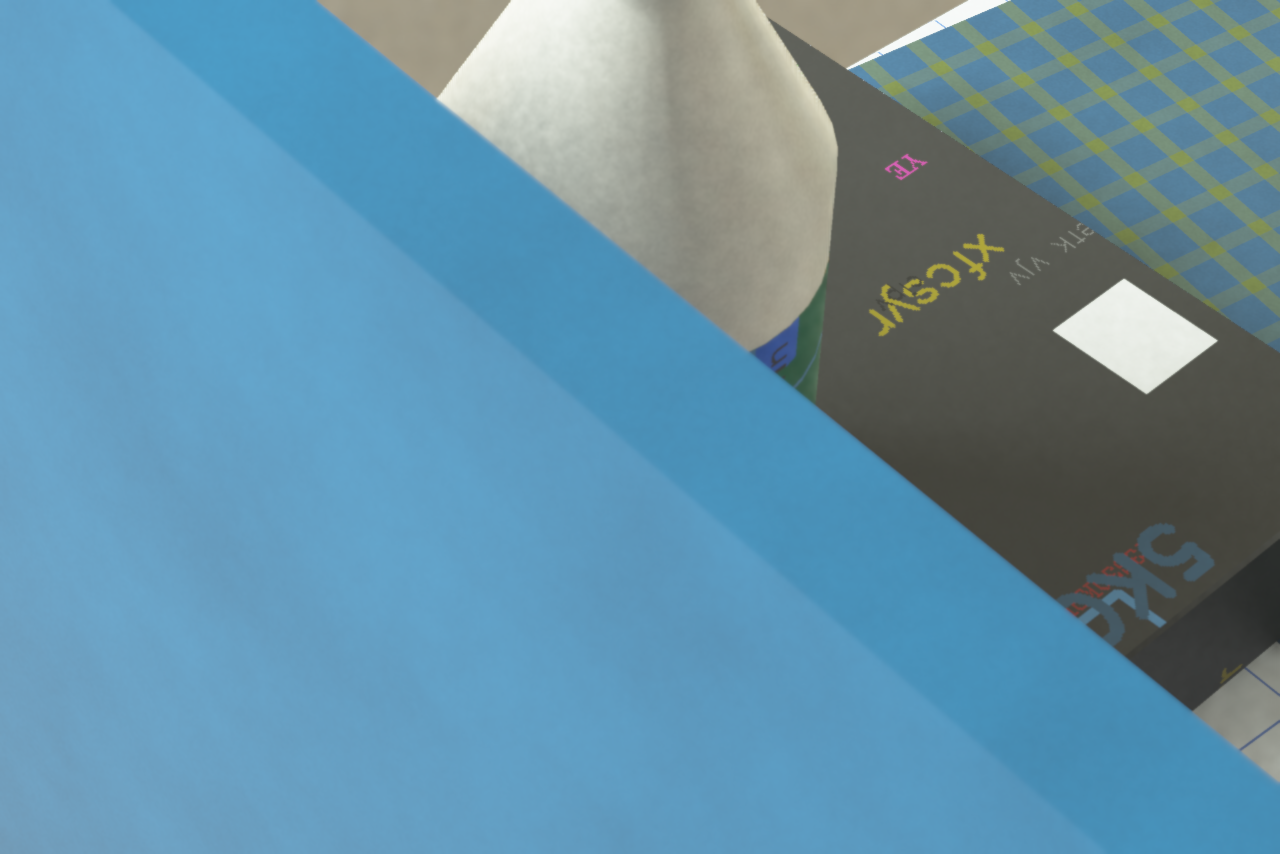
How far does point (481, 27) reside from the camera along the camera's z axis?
1260 millimetres

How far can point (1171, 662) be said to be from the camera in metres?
0.665

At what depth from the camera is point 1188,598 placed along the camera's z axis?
658 mm

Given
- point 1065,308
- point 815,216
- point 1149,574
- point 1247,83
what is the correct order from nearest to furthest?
point 815,216
point 1149,574
point 1065,308
point 1247,83

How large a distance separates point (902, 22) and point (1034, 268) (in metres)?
0.734

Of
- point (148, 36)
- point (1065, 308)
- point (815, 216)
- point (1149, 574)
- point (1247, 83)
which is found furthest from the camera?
point (1247, 83)

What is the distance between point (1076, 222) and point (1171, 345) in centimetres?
3.8

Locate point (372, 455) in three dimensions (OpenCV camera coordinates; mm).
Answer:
(-33, 4, 450)

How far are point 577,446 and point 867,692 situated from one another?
4.7 centimetres

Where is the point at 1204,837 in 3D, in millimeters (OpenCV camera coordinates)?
(56, 41, 362)

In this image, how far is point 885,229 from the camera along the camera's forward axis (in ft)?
2.379

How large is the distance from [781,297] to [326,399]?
14.6cm

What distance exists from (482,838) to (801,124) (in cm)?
15.1

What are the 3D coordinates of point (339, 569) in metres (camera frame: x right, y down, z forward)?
(-0.039, 0.019, 0.474)

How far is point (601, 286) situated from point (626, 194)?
15.0 cm

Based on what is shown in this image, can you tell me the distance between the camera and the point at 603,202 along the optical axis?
564 mm

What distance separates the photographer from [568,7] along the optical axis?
1.832 ft

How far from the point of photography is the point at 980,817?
376 millimetres

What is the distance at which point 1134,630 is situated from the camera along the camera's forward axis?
652 millimetres

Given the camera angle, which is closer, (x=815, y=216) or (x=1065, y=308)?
(x=815, y=216)

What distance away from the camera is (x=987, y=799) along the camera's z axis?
0.373m

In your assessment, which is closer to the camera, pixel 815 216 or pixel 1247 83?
pixel 815 216
